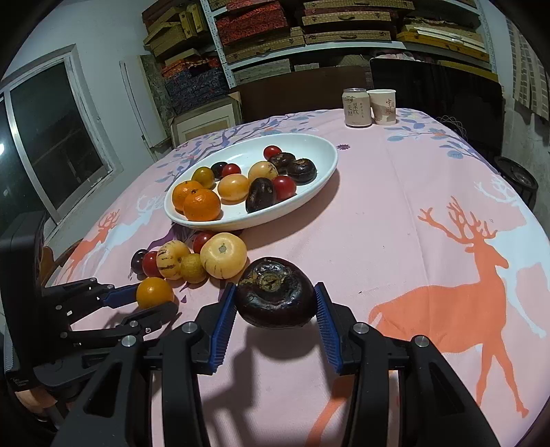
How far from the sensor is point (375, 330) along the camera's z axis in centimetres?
7.3

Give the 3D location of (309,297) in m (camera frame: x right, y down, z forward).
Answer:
(0.017, 0.034, 0.109)

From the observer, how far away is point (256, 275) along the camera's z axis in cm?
11.5

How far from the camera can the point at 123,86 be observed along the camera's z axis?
0.947m

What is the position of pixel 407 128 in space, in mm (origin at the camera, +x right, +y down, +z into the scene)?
(295, -239, 363)

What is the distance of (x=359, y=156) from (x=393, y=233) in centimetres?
18.2

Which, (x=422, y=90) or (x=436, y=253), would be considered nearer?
(x=436, y=253)

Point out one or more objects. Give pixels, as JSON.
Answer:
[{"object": "dark water chestnut", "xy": [275, 297]}]

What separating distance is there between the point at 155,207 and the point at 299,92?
1.186 meters

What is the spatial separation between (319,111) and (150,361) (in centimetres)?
67.7

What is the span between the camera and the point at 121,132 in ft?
3.513

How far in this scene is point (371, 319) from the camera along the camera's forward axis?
13.0 cm

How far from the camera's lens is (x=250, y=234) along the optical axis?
9.12 inches

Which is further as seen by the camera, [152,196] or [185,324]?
[152,196]

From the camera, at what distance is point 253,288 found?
0.110m

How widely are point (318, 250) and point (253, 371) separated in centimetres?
11.8

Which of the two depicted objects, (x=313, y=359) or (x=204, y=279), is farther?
(x=204, y=279)

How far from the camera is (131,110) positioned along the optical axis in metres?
1.086
